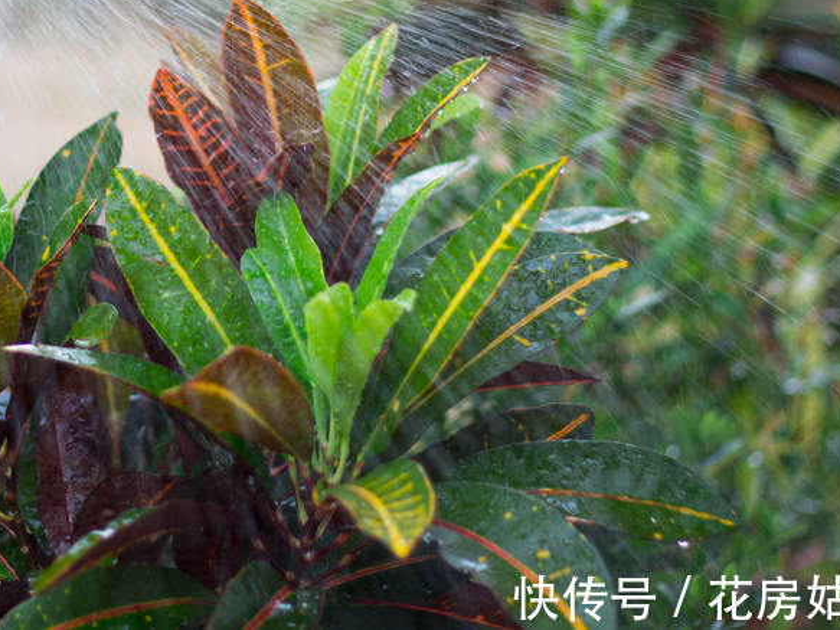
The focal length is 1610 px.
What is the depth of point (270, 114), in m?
0.81
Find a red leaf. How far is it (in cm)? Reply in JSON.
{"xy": [273, 91], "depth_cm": 81.1}
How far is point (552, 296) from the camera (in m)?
0.75
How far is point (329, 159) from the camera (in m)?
0.81
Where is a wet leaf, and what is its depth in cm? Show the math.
Position in the image: (464, 287)
Edge pixels: (366, 449), (561, 160)
Apparent span = √((561 - 366)² + (449 - 160)²) = 349 px
True span ≈ 15.9 cm
Depth = focal length · true span / apparent span = 1610 · 15.9 / 349 = 73.3 cm
